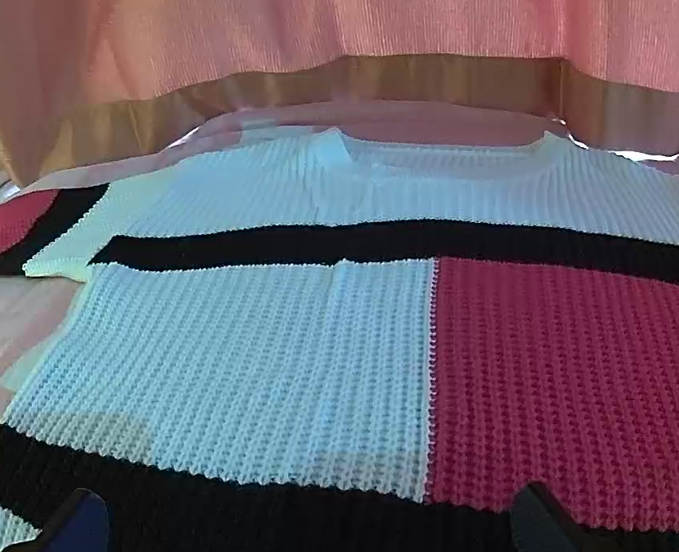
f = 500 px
lens-to-spot at pixel (104, 465) distance = 187 mm.
nearest pick (the spot at pixel (565, 275), the spot at pixel (141, 5)) = The spot at pixel (565, 275).
the spot at pixel (648, 113) ↔ the spot at pixel (565, 275) distance = 278 mm.
the spot at pixel (673, 542) depth estimate = 135 mm.
